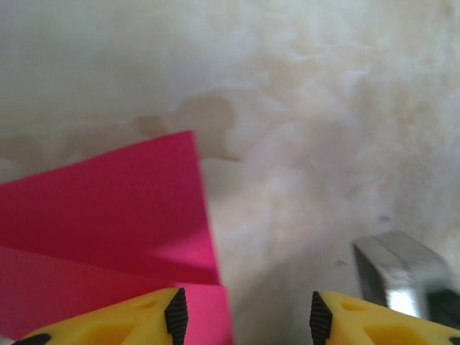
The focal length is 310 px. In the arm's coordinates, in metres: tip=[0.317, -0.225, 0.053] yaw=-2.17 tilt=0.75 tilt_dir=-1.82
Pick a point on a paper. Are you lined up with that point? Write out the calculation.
Paper: pixel (105, 230)
Going straight down, the gripper lands at: (193, 267)
Offset right in the picture ~ -0.030 m
Offset up in the picture ~ 0.022 m
Picture right, in the arm's axes = (cos(yaw), sin(yaw)) = (cos(-2.17), sin(-2.17)) = (-0.564, -0.826)
Picture up, in the arm's axes = (-sin(yaw), cos(yaw)) = (0.826, -0.564)
Move = offset right * picture right + offset up * picture up = -0.030 * (-0.564, -0.826) + 0.022 * (0.826, -0.564) = (0.035, 0.012) m
Target = tip + move = (0.317, -0.225) + (0.035, 0.012) = (0.352, -0.213) m
Length of the move = sqrt(0.035**2 + 0.012**2) = 0.037 m
Lined up (within 0.02 m)? 0.037 >= 0.02, so no
